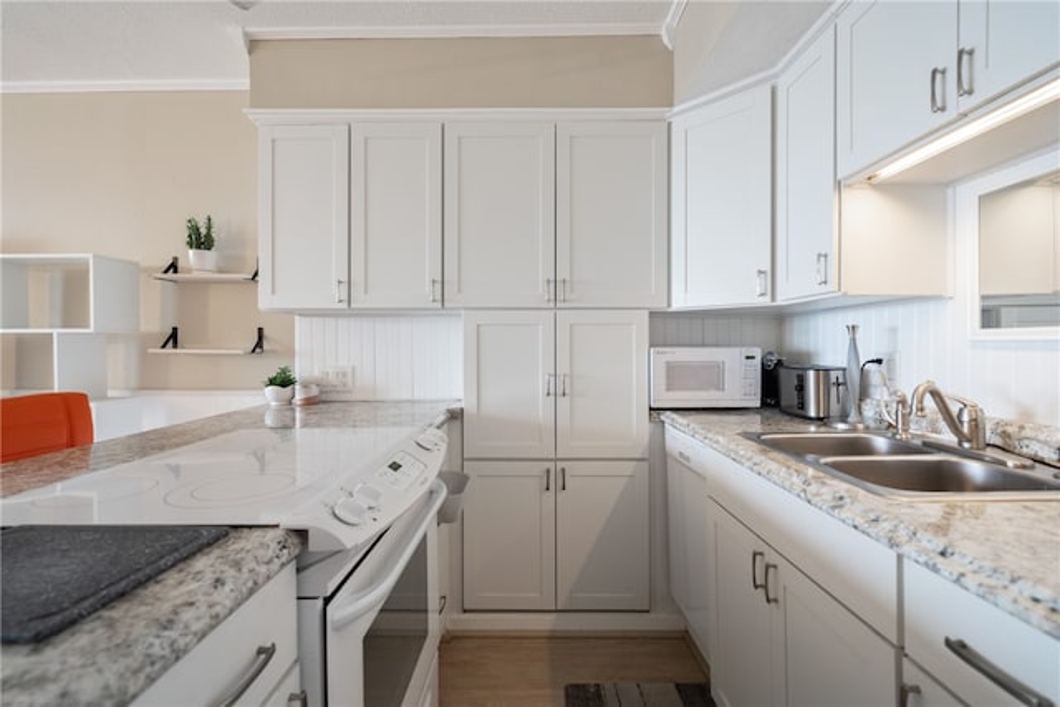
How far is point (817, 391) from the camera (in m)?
1.807
